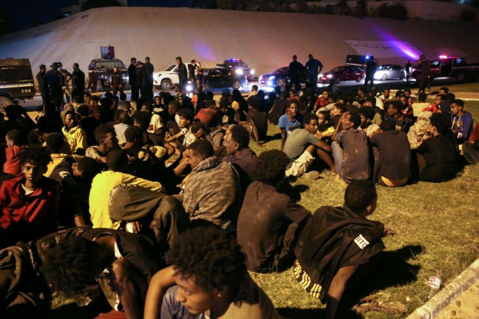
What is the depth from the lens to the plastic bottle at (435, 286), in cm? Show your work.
Edge pixels: (438, 271), (429, 298)
True size parallel to the image plane ≈ 31.3 cm
Apparent size = sqrt((438 - 429)^2 + (298 - 271)^2) = 28 px
Focal length ≈ 380 px
Depth = focal length * true size / apparent size = 380 * 31.3 / 28 = 424.8 cm
